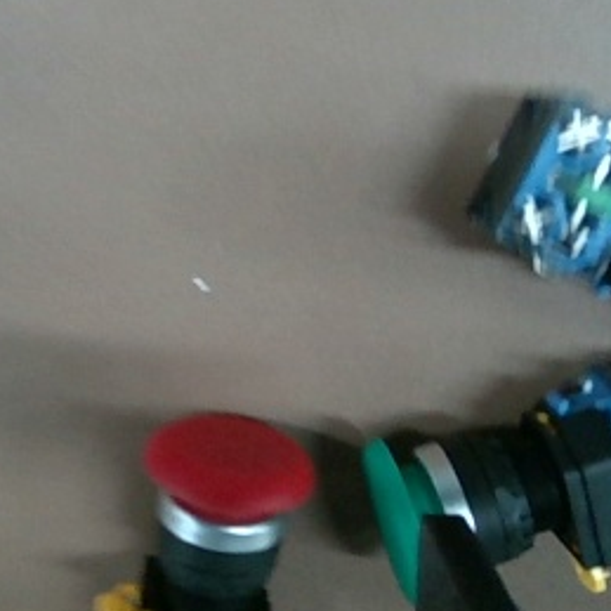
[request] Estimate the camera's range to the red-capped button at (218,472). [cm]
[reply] It's about 20.0 cm away.
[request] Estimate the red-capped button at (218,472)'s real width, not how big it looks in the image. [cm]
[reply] 3.8 cm wide.
